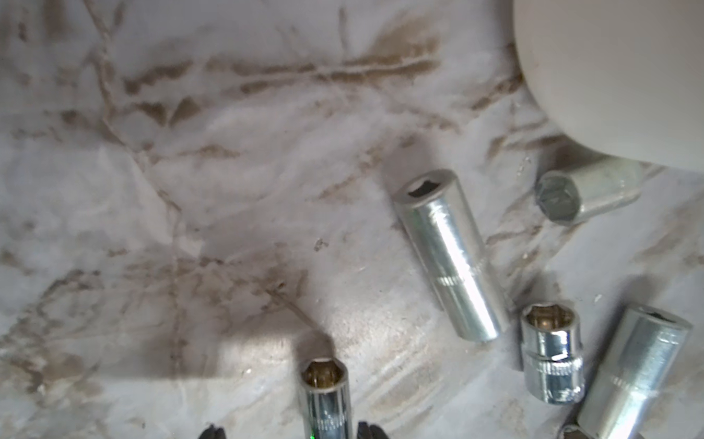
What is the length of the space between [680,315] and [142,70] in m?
0.198

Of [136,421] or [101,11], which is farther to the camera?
[136,421]

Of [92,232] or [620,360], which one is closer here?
[92,232]

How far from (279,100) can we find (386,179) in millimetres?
36

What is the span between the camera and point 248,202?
0.093 m

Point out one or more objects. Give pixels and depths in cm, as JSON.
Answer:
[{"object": "small socket", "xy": [326, 416], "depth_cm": 10.3}]

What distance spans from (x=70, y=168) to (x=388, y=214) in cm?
8.5

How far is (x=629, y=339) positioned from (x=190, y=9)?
166 millimetres

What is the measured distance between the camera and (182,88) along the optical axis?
0.082 m

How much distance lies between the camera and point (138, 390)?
3.78 inches

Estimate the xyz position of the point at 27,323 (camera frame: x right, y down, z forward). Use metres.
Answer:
(-0.089, 0.027, 0.082)

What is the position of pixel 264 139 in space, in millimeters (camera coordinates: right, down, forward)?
(-23, -19, 91)

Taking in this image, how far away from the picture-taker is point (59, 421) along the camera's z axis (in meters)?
0.091

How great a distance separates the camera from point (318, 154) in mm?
96

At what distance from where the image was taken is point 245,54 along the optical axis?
85 mm

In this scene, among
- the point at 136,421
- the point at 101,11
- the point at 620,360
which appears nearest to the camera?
the point at 101,11

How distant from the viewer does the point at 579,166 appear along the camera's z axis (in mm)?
111

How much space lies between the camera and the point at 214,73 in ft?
0.274
